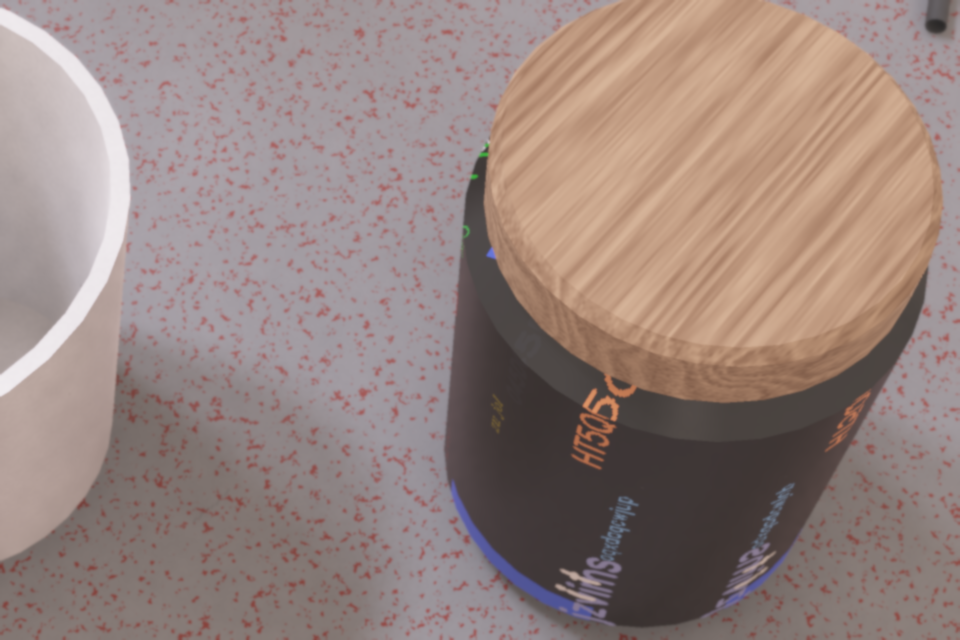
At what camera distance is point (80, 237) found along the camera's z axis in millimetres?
314

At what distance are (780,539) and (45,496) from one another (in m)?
0.135

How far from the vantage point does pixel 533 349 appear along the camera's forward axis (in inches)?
9.95

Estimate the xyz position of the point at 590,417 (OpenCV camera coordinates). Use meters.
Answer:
(0.017, 0.015, 0.252)

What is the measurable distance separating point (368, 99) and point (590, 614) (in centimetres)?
13.6

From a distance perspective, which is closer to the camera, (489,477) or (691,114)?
(691,114)

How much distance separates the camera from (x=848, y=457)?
13.64 inches

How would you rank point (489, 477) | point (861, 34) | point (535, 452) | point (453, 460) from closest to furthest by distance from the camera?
point (535, 452) < point (489, 477) < point (453, 460) < point (861, 34)

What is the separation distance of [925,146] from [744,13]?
0.118 ft

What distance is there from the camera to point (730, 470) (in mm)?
258

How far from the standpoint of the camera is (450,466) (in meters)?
0.324

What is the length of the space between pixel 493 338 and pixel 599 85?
4.2 centimetres

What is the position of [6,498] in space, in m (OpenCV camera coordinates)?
(-0.083, 0.031, 0.294)

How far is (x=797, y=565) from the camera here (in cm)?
33.4

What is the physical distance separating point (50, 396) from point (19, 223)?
2.76 inches

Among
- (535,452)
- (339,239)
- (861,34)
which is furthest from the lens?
(861,34)

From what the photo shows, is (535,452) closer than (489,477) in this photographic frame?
Yes

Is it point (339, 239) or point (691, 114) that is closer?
point (691, 114)

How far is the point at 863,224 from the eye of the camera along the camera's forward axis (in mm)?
246

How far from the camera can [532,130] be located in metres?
0.251

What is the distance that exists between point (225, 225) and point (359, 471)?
67 mm

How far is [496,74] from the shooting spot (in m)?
0.392

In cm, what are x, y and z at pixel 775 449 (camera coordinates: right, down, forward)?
(4.5, 2.0, 25.5)
